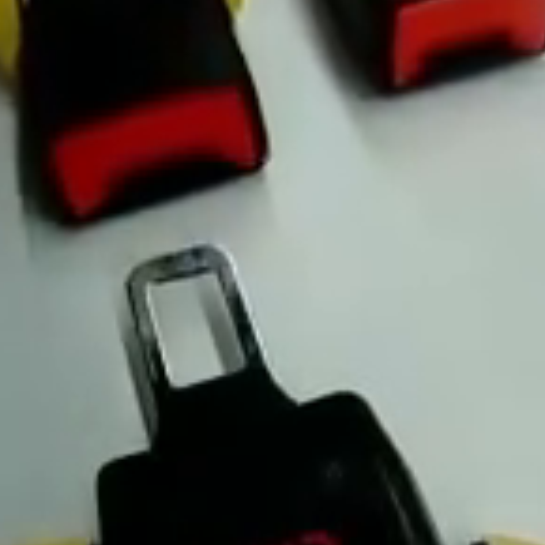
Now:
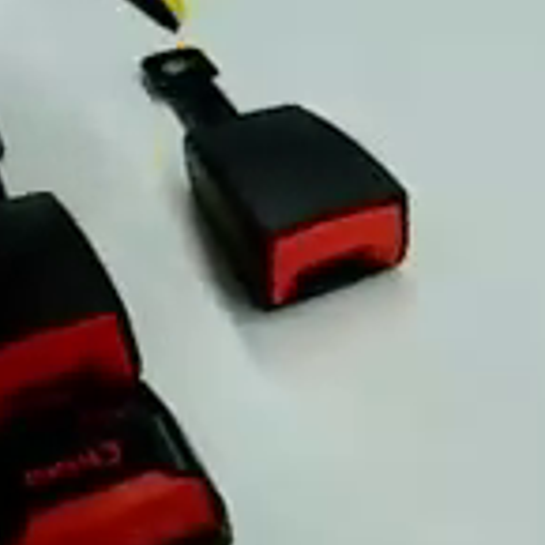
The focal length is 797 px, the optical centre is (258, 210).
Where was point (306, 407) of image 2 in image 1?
[427, 203]
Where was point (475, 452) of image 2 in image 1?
out of view
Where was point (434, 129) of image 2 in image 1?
out of view
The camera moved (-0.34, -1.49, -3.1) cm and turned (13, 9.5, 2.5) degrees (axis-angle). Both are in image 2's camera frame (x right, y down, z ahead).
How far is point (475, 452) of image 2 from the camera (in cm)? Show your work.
Match in image 1: out of view, so can't triangulate
Depth ≈ 19.2 cm
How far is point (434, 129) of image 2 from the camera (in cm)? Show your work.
Match in image 1: out of view, so can't triangulate
Depth ≈ 30.3 cm
